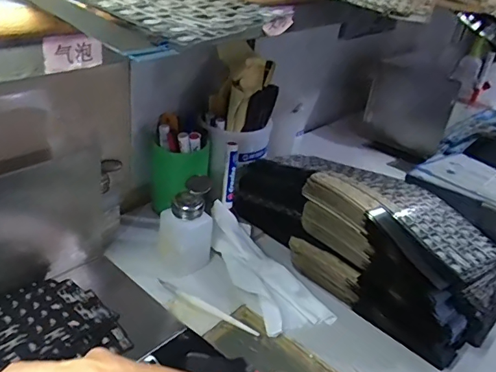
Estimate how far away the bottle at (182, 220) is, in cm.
59.3
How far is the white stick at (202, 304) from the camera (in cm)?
55.1
